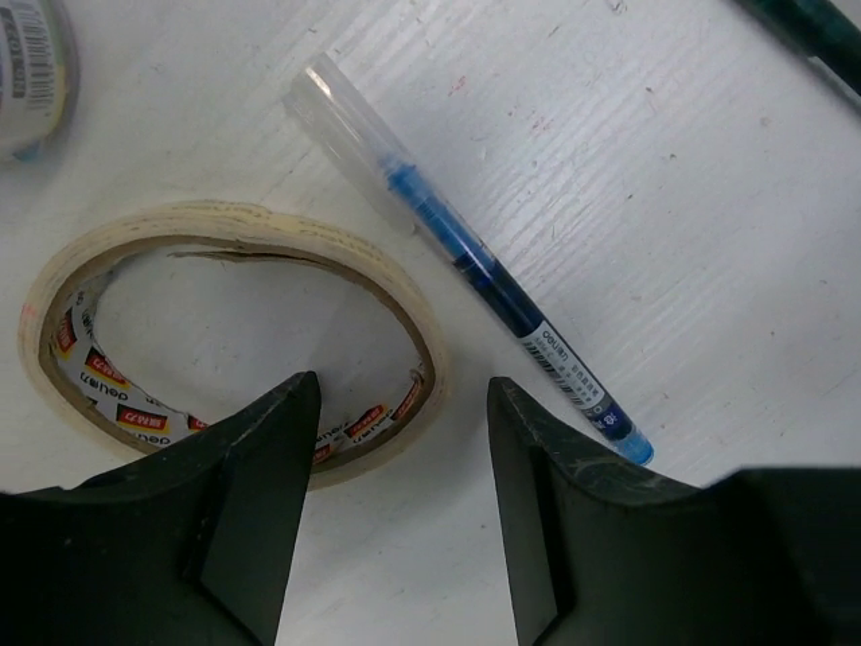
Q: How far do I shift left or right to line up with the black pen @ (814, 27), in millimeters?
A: right 95
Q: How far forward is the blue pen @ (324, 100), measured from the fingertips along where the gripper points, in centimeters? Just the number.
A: 4.0
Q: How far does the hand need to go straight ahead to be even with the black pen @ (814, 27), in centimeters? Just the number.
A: 4.7
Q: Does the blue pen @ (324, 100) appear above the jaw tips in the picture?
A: Yes
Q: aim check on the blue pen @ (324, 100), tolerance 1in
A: No
